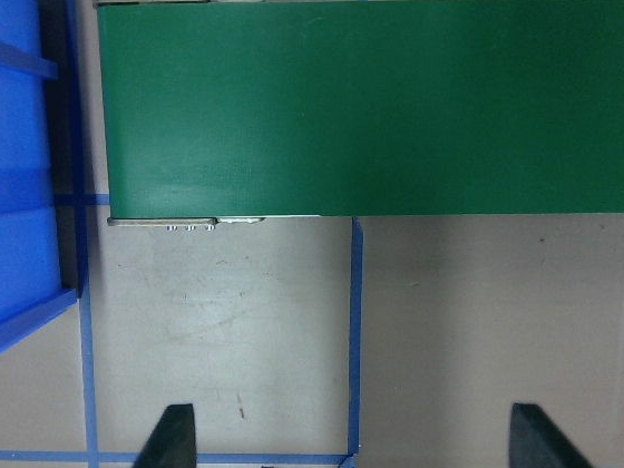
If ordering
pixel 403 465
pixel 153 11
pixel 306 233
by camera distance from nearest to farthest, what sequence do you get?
pixel 153 11 < pixel 306 233 < pixel 403 465

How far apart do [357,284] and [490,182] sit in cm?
14.7

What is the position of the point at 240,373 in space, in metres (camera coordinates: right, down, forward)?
(-0.065, 0.126, 0.468)

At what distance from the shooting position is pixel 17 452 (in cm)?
48.0

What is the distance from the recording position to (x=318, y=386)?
18.45 inches

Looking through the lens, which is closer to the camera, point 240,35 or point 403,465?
point 240,35

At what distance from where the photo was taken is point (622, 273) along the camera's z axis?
45.1 cm

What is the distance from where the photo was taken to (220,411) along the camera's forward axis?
0.473 m

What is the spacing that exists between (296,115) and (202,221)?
0.337ft

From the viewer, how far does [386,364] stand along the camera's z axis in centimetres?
46.5

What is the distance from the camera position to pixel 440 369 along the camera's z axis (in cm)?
46.5

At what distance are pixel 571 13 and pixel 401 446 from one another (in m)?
0.382

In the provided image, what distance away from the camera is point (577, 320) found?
0.457m

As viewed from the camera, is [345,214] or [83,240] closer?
[345,214]

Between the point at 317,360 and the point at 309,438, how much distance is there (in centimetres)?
7.5

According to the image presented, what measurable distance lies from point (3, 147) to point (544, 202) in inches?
15.31

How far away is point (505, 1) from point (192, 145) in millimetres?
241

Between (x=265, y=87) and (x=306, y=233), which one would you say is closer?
(x=265, y=87)

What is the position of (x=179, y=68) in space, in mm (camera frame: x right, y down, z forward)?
(-93, -117, 364)

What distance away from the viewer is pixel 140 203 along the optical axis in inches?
14.84

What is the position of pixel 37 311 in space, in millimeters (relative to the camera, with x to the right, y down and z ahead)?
(-210, 59, 397)

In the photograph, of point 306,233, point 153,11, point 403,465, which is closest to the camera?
point 153,11

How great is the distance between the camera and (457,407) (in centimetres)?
47.0
